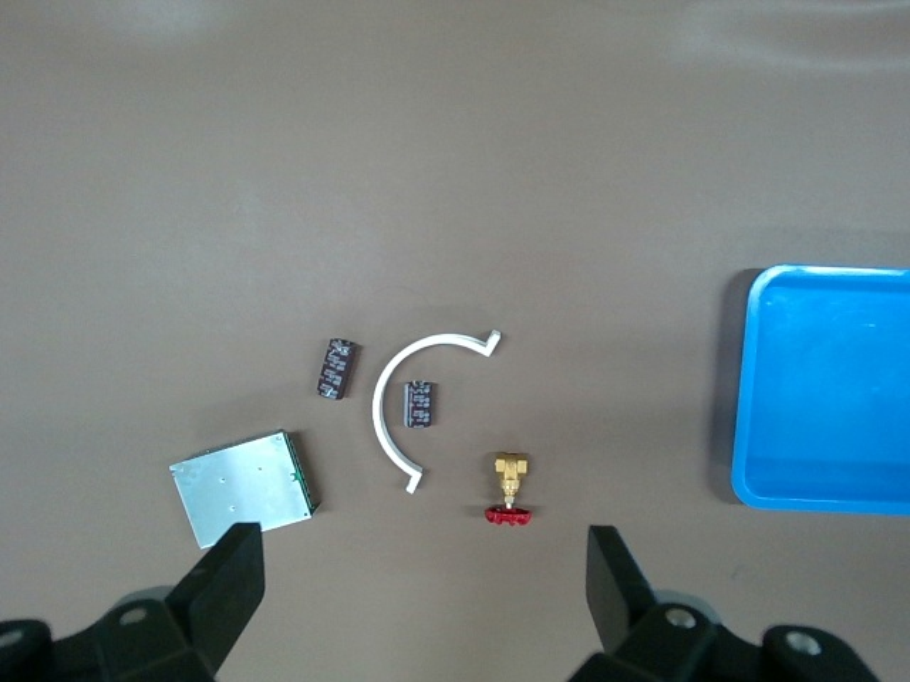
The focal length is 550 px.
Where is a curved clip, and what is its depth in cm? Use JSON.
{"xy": [444, 340], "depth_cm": 58.6}
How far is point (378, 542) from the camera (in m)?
0.630
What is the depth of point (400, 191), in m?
0.592
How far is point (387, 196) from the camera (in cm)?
59.3
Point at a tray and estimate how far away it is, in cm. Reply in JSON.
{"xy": [822, 412], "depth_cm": 60.5}
